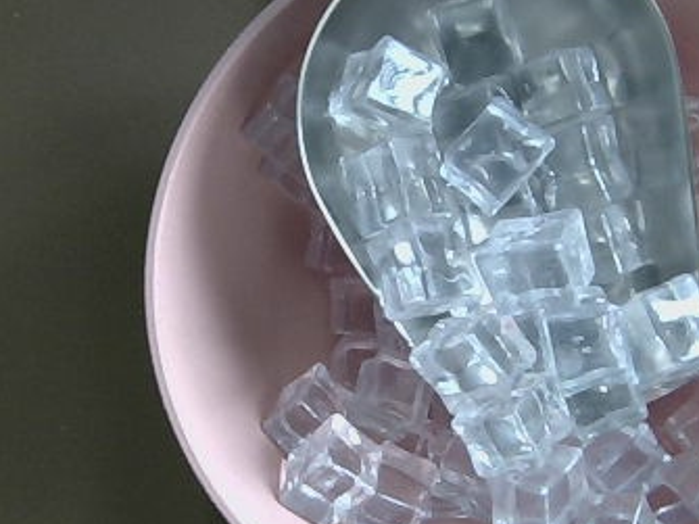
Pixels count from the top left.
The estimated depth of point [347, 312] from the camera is 0.334 meters.
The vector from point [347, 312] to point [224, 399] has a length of 0.063 meters.
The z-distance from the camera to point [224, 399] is 0.289 meters.
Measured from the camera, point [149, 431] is 0.362 meters away.
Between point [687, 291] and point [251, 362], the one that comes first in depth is point [687, 291].
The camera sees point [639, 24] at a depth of 0.248 meters.
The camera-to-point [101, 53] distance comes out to 0.370 meters.
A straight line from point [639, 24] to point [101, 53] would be 0.208 meters long.
